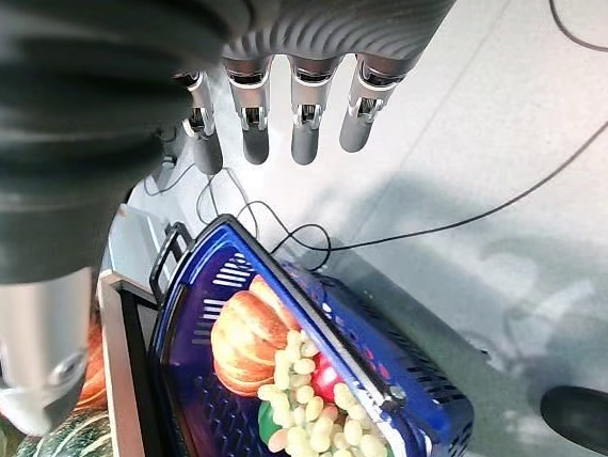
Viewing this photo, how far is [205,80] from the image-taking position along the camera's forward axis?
0.128 metres

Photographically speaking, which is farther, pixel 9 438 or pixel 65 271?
pixel 9 438

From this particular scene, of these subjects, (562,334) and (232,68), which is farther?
(562,334)

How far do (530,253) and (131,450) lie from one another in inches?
27.27

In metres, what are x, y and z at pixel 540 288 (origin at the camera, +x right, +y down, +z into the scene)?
(0.393, 0.102, 0.607)

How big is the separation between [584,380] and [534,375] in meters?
0.062

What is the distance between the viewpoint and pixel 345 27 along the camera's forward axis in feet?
0.255

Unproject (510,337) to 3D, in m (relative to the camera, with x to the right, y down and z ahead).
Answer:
(0.352, 0.189, 0.616)

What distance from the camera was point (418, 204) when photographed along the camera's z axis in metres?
0.776

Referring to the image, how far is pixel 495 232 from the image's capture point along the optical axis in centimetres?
67.0

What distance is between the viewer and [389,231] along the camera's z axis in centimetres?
80.8

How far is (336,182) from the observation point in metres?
0.946

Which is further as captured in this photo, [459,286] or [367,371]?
[459,286]

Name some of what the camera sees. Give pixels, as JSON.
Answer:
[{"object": "basket", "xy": [416, 392]}]

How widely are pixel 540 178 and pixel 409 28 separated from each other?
687mm

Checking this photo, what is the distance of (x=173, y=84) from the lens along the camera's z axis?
63mm

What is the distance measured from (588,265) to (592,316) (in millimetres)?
79

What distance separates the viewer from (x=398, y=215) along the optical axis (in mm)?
804
